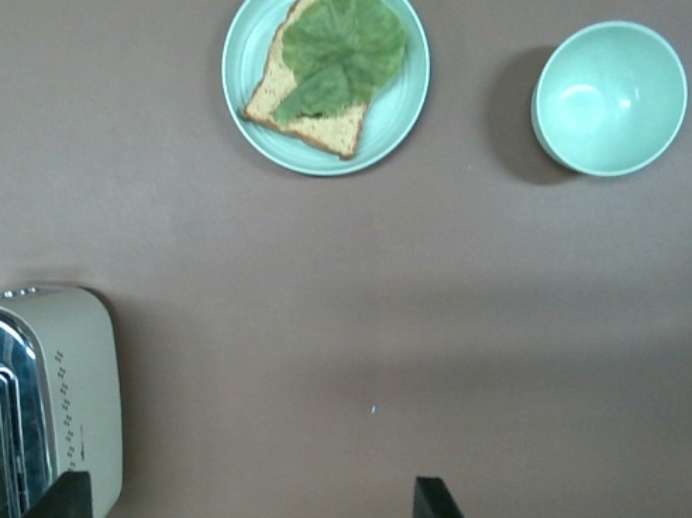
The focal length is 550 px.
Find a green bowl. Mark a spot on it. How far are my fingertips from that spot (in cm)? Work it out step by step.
Where the fingertips would meet: at (253, 506), depth ≈ 16.4 cm
Green bowl: at (610, 96), depth ≈ 52.6 cm
Forward = object depth − fingertip depth = 52.6 − 16.4 = 36.2 cm
Right of the fingertips ≈ 32.4 cm
Down from the fingertips ≈ -26.1 cm
Straight-line distance = √(forward² + right² + down²) = √(36.2² + 32.4² + (-26.1)²) = 55.1 cm
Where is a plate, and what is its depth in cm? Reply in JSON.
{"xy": [393, 111], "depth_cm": 53.5}
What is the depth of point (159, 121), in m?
0.550
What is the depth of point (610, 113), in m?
0.528
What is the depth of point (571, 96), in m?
0.529
